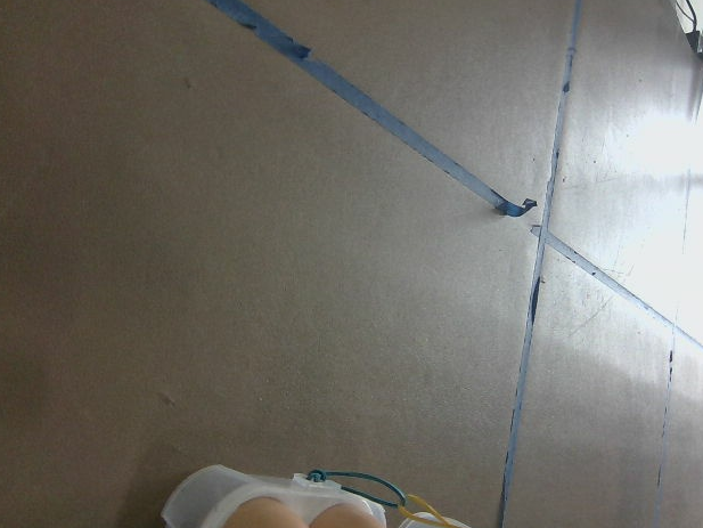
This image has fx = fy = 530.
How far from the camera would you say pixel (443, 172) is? I'd estimate 13.4 inches.
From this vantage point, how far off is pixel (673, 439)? Depth: 28.5 inches.
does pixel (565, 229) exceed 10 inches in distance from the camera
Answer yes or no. yes
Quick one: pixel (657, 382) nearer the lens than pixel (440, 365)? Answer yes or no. no
